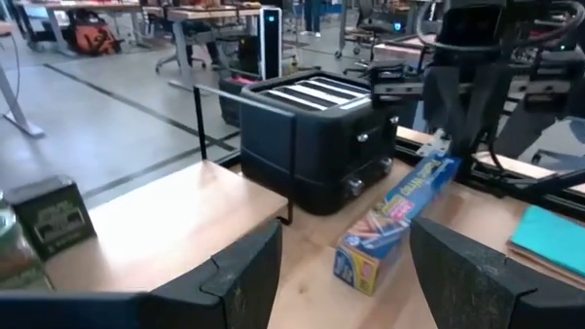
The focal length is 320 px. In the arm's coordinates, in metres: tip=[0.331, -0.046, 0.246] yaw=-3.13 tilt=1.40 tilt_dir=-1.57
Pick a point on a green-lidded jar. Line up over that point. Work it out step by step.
Green-lidded jar: at (22, 273)
Going straight down, the gripper lands: below the picture
Gap right in the picture ≈ -0.241 m
Gap up in the picture ≈ 0.098 m
Picture right, in the arm's axes = (cos(yaw), sin(yaw)) = (cos(-3.13), sin(-3.13)) = (-1.000, -0.012)
Picture up, in the arm's axes = (-sin(yaw), cos(yaw)) = (0.012, -1.000)
Move = gap right × picture right + gap up × picture up = -0.241 × (-1.000, -0.012) + 0.098 × (0.012, -1.000) = (0.242, -0.095) m
Target = tip + move = (0.331, -0.046) + (0.242, -0.095) = (0.573, -0.141) m
Distance to move = √(0.242² + (-0.095)²) = 0.260 m
Lined up to begin with (within 0.02 m)? 0.260 ≥ 0.02, so no
